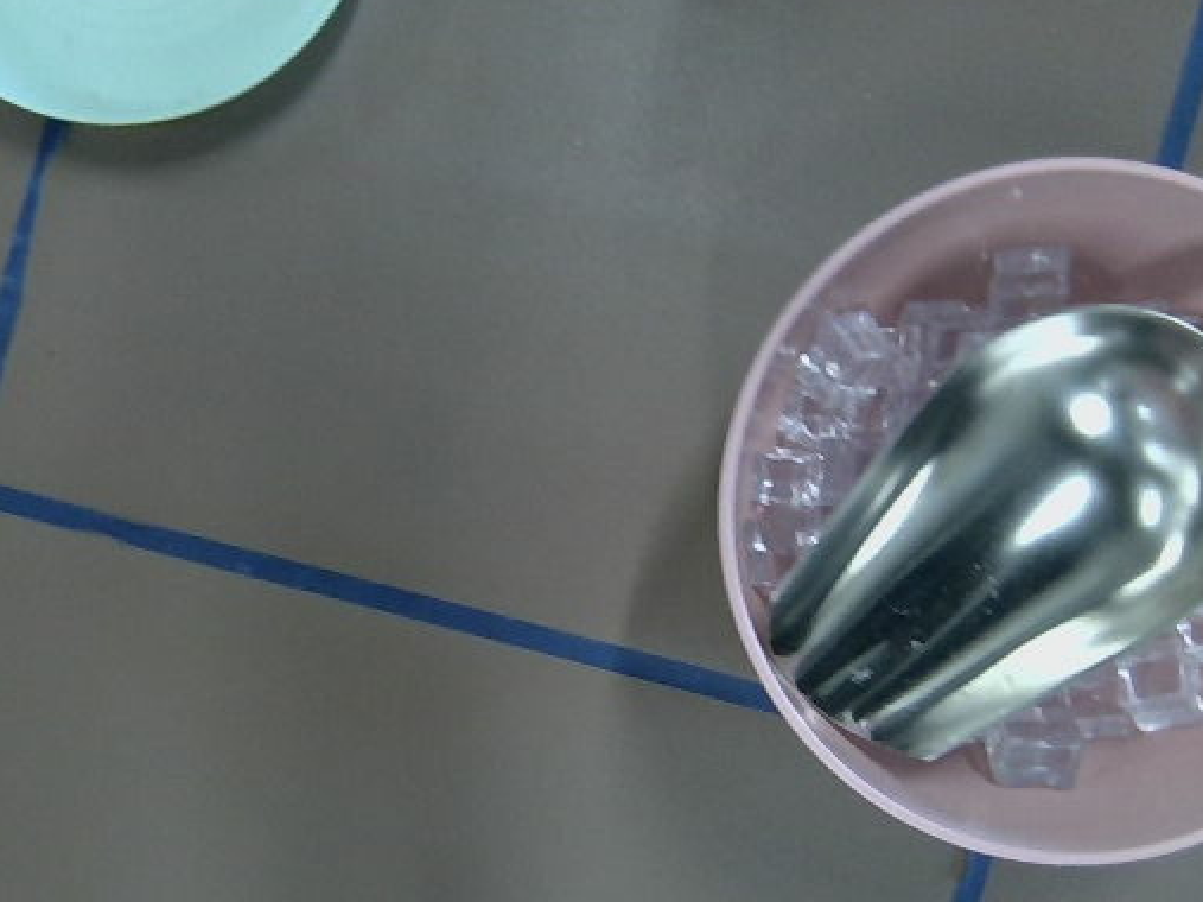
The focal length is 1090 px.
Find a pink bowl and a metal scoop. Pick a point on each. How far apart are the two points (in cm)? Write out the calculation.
Pink bowl: at (1159, 233), depth ≈ 33.7 cm
Metal scoop: at (1057, 506), depth ≈ 31.1 cm
Gap across the image ≈ 9.7 cm
Depth gap = 33.7 - 31.1 = 2.6 cm
Distance = √(gap across the image² + depth gap²) = √(9.7² + 2.6²) = 10.0 cm
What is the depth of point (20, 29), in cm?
40.8
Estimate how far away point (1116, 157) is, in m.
0.405
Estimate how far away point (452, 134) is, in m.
0.408
